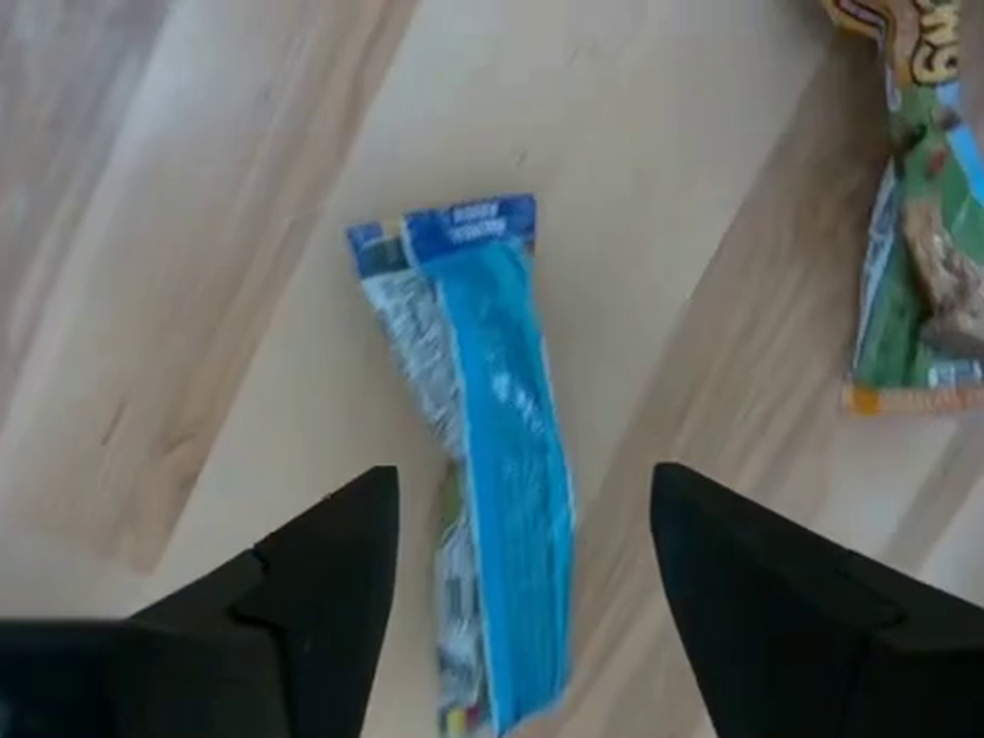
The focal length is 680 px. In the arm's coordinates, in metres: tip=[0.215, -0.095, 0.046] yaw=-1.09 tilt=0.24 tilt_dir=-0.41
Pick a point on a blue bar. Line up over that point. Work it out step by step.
Blue bar: at (485, 416)
Where the gripper would land: (490, 444)
Error right in the image ≈ -0.002 m
Error up in the image ≈ 0.005 m
Image right, in the arm's axes = (cos(yaw), sin(yaw)) = (cos(-1.09), sin(-1.09)) = (0.462, -0.887)
Image up, in the arm's axes = (-sin(yaw), cos(yaw)) = (0.887, 0.462)
Move = error right · image right + error up · image up = -0.002 · (0.462, -0.887) + 0.005 · (0.887, 0.462) = (0.004, 0.004) m
Target = tip + move = (0.215, -0.095) + (0.004, 0.004) = (0.219, -0.091) m
Length of the move = √(0.004² + 0.004²) = 0.006 m
Lined up to begin with (within 0.02 m)? 0.006 < 0.02, so yes
